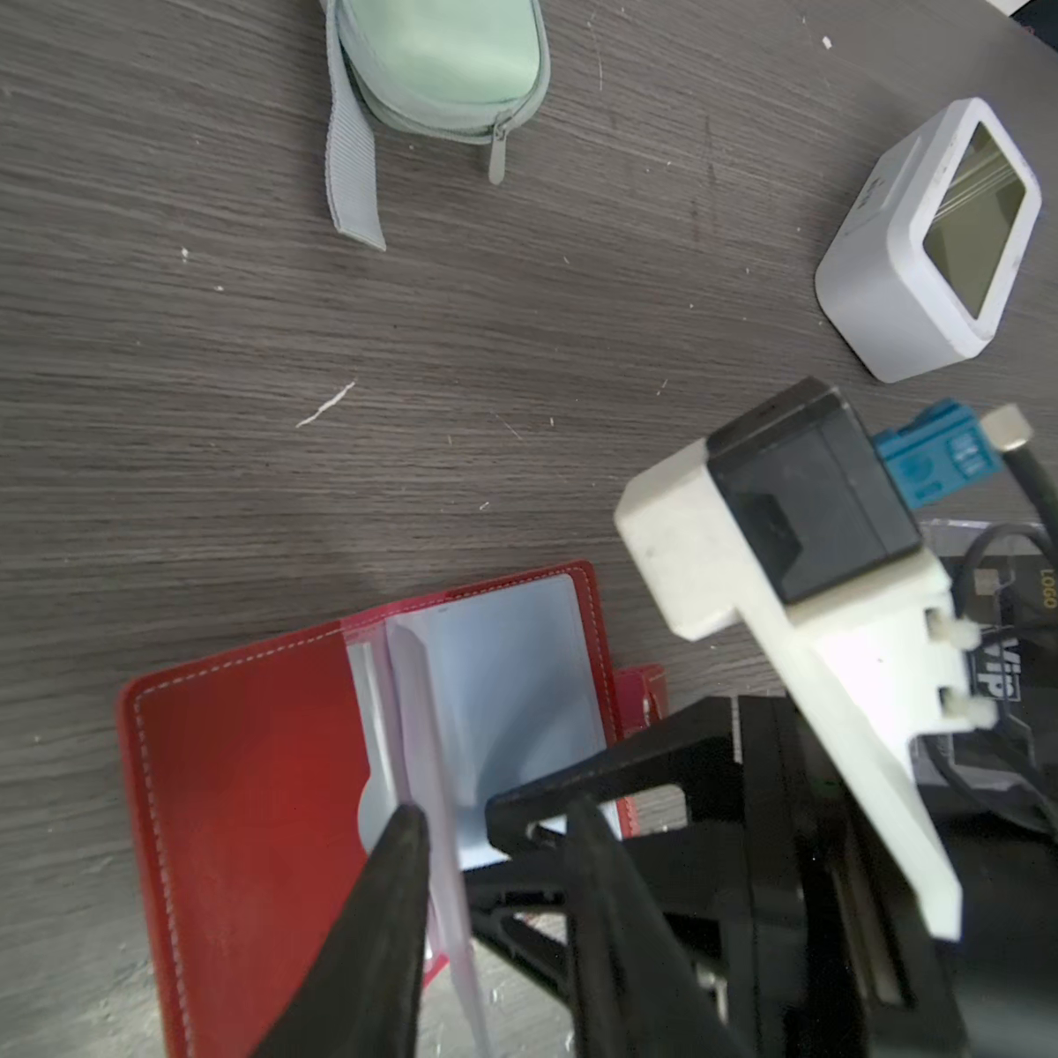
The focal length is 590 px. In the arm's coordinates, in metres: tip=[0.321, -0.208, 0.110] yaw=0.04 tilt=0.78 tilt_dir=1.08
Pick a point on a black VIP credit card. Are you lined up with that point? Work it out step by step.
Black VIP credit card: pixel (1002, 663)
Going straight down, the gripper lands at: (342, 755)
Error right in the image ≈ 0.260 m
Error up in the image ≈ 0.020 m
Image right, in the arm's axes = (cos(yaw), sin(yaw)) = (cos(0.04), sin(0.04)) = (0.999, 0.040)
Image up, in the arm's axes = (-sin(yaw), cos(yaw)) = (-0.040, 0.999)
Move = error right · image right + error up · image up = 0.260 · (0.999, 0.040) + 0.020 · (-0.040, 0.999) = (0.259, 0.030) m
Goal = tip + move = (0.321, -0.208) + (0.259, 0.030) = (0.580, -0.178) m
Distance to move = √(0.259² + 0.030²) = 0.261 m
Lined up (within 0.02 m)? 0.261 ≥ 0.02, so no
